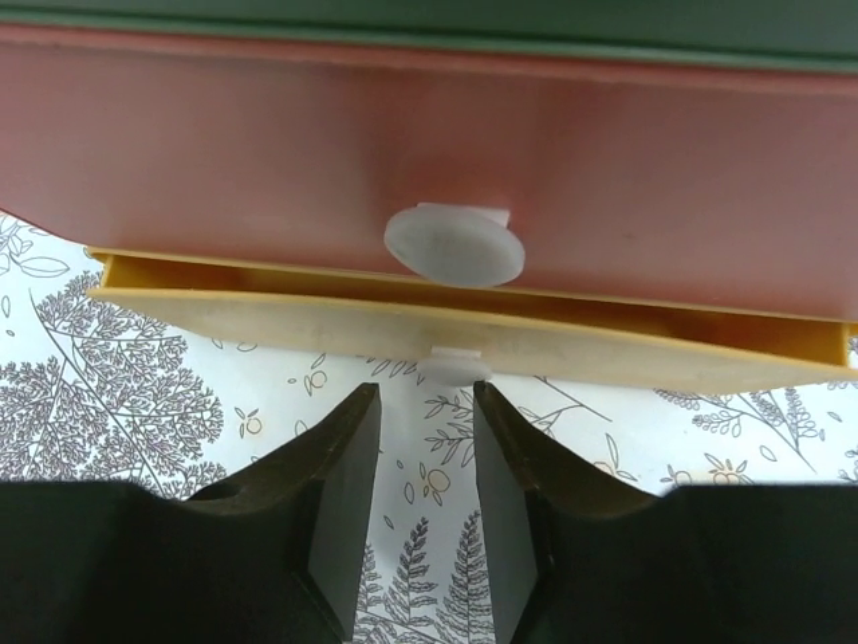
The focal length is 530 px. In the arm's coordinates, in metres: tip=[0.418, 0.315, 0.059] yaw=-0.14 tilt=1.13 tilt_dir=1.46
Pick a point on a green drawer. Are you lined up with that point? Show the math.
Green drawer: at (782, 34)
Going straight down, the gripper lands at: (432, 410)
Error right in the image ≈ 0.040 m
Error up in the image ≈ 0.021 m
Image right, in the arm's axes = (cos(yaw), sin(yaw)) = (cos(-0.14), sin(-0.14)) = (0.990, -0.140)
Image up, in the arm's axes = (-sin(yaw), cos(yaw)) = (0.140, 0.990)
Move = error right × image right + error up × image up = 0.040 × (0.990, -0.140) + 0.021 × (0.140, 0.990) = (0.043, 0.015) m
Target = tip + move = (0.418, 0.315) + (0.043, 0.015) = (0.461, 0.330) m
Distance to move = √(0.043² + 0.015²) = 0.046 m
Lined up (within 0.02 m)? 0.046 ≥ 0.02, so no
